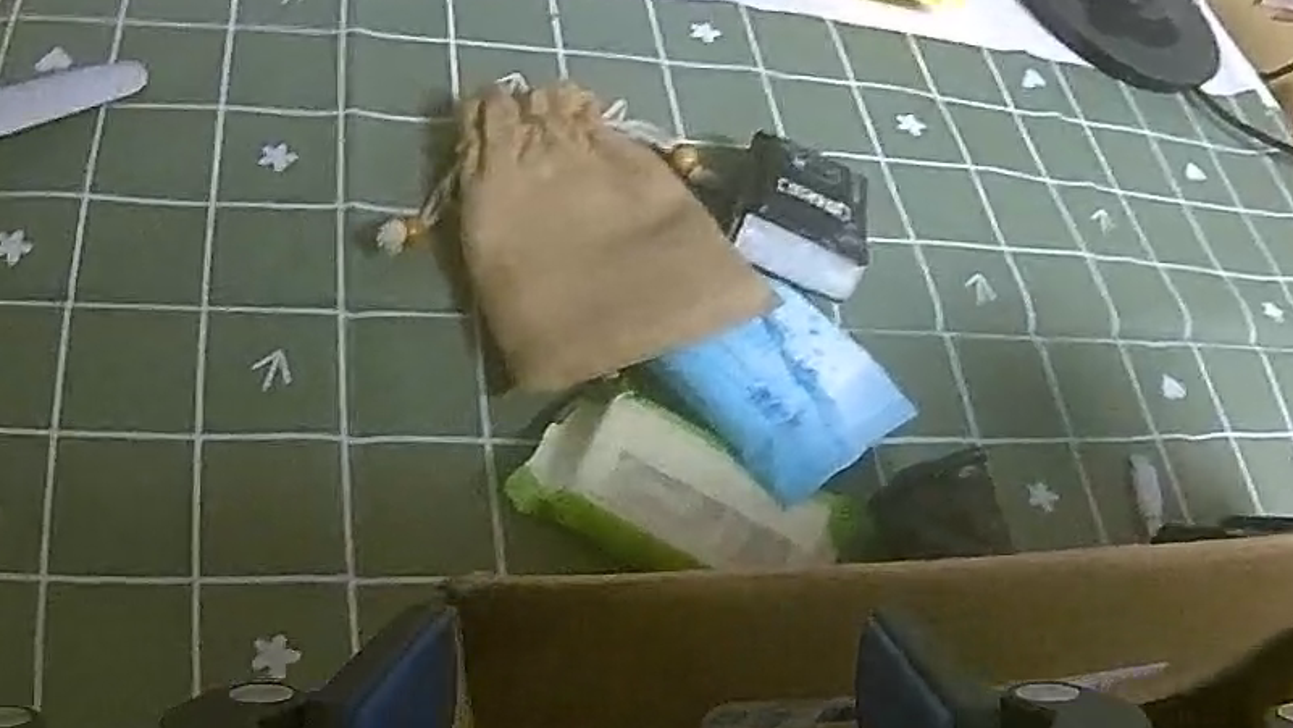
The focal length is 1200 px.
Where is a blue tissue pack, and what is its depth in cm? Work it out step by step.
Pixel: (772, 393)
Edge pixels: (721, 332), (853, 465)
Apparent size = √((853 − 721)² + (465 − 332)²) = 187 px
Real size ≈ 6.5 cm
Depth = focal length × real size ÷ apparent size = 1200 × 6.5 ÷ 187 = 41.7 cm
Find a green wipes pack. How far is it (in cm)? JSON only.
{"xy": [669, 489], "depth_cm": 38.5}
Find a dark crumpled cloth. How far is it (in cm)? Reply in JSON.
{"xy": [935, 502], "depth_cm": 39.8}
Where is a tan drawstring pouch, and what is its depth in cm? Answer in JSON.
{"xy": [580, 239], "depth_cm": 42.8}
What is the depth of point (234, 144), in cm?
43.8
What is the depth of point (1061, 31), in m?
0.654
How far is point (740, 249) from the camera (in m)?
0.445
